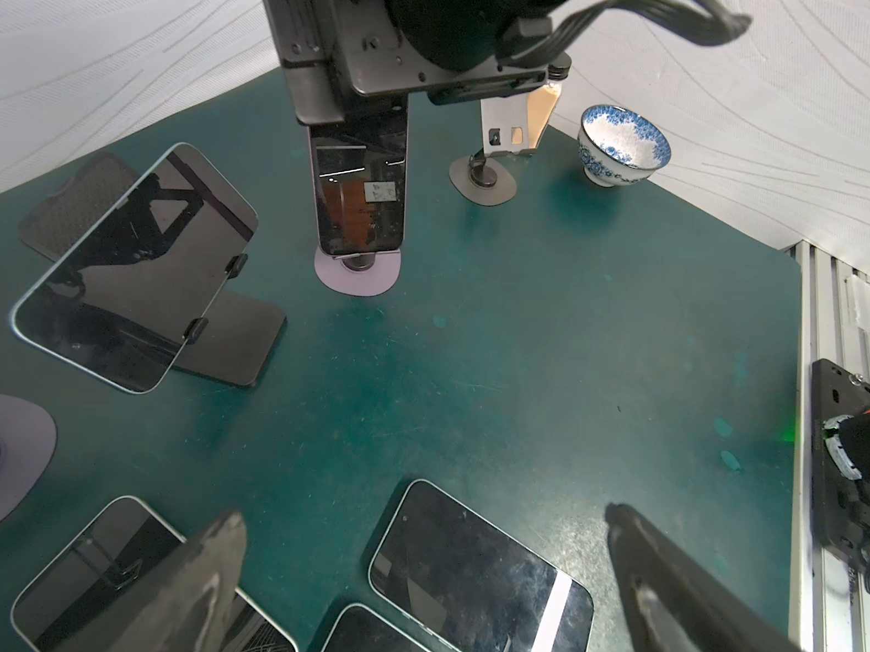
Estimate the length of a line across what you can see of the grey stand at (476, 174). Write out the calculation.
Actual size ≈ 8.0 cm
Endpoints: (460, 158), (504, 202)
Size in pixels = sqrt((504 - 460)^2 + (202 - 158)^2) = 62 px
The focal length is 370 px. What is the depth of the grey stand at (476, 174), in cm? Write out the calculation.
Distance from the camera = focal length * actual size / size in pixels = 370 * 8.0 / 62 = 47.7 cm
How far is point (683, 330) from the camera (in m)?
0.40
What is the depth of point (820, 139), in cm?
44.8
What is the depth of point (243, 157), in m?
0.41
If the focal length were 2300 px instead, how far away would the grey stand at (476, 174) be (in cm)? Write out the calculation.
Distance from the camera = focal length * actual size / size in pixels = 2300 * 8.0 / 62 = 296.8 cm
